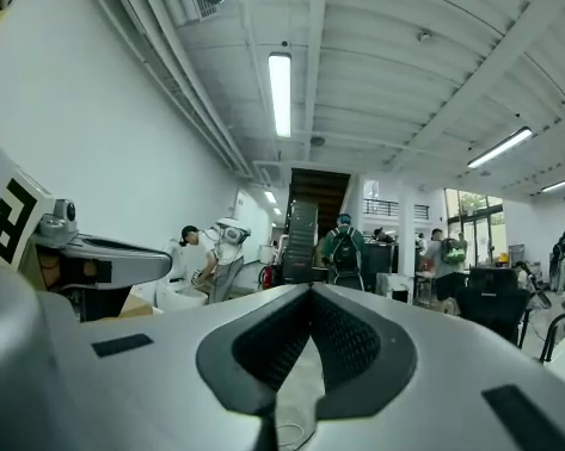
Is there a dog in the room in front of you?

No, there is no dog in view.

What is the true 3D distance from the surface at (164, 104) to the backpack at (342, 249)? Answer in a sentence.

The actual distance between the surface at (164, 104) and the backpack at (342, 249) is close to 2.60 meters.

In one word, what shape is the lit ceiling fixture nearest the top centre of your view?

Rectangular

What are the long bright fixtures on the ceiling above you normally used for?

Lighting the room

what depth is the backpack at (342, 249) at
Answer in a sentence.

The distance from the camera to the backpack at (342, 249) is 1.85 meters.

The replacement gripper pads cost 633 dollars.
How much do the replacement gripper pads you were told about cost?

633 dollars

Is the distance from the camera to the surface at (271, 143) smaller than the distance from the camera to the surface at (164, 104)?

No

